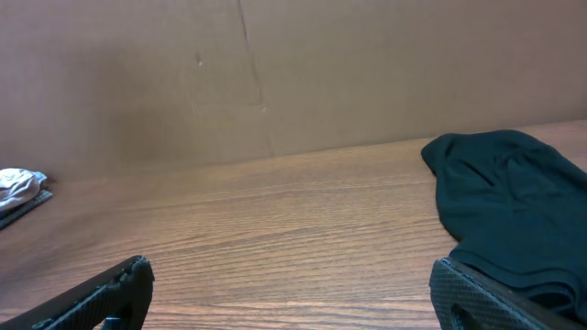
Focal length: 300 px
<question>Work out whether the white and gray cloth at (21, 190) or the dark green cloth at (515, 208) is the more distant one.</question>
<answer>The white and gray cloth, by depth.</answer>
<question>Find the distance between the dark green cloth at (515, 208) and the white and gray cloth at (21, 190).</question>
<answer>Looks like 84.9 centimeters.</answer>
